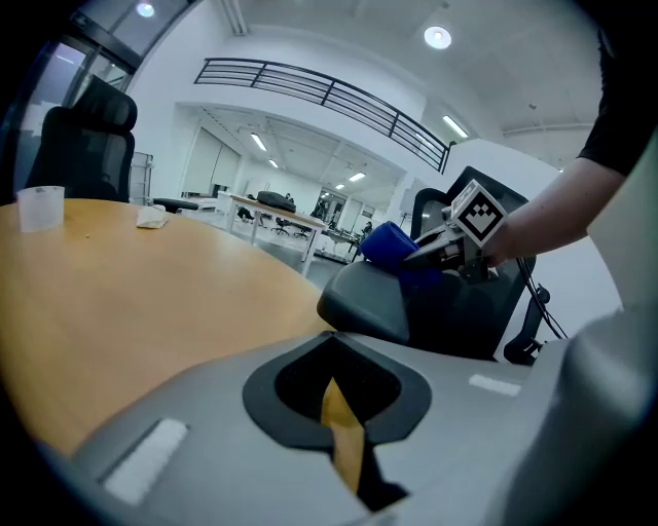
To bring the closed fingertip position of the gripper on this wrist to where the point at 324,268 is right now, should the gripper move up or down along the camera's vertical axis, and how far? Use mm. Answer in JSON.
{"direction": "down", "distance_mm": 141}

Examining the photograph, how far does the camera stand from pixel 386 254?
285 mm

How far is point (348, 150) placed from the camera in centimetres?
305.7

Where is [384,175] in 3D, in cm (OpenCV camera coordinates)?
(139.5, -223.3, 377.9)

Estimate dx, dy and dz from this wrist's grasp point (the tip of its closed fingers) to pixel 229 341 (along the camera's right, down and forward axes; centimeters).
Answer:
(-9.9, 2.1, 0.3)

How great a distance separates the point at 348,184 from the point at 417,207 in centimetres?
466.6

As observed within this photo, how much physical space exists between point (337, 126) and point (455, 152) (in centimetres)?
284.9

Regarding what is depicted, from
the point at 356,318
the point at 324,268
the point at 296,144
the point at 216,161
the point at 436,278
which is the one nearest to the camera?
the point at 356,318

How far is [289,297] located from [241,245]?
0.212m

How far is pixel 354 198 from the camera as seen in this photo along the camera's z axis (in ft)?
15.487

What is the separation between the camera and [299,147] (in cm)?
373.2

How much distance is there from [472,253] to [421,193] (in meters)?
0.366

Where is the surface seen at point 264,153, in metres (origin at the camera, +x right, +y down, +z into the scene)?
(-2.328, -3.609, 4.519)

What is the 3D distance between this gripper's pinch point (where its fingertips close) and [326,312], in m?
0.018

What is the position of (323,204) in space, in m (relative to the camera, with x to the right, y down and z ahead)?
(-0.283, -1.703, 4.826)

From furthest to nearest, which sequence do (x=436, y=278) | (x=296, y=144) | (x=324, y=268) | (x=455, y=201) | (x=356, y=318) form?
(x=296, y=144) > (x=324, y=268) > (x=436, y=278) > (x=455, y=201) > (x=356, y=318)

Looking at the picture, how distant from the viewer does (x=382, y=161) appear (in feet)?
9.663

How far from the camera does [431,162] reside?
10.207 ft

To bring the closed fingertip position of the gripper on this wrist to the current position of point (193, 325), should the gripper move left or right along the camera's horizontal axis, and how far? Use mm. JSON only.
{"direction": "left", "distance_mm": 135}

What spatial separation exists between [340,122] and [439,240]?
11.206 feet

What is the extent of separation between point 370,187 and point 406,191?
7.703 feet

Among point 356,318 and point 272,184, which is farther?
point 272,184

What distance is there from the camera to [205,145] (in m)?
3.306

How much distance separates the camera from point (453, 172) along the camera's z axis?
8.890 feet

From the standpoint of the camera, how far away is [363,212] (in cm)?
476.6

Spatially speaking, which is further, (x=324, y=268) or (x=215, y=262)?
(x=324, y=268)

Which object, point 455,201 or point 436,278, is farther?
point 436,278
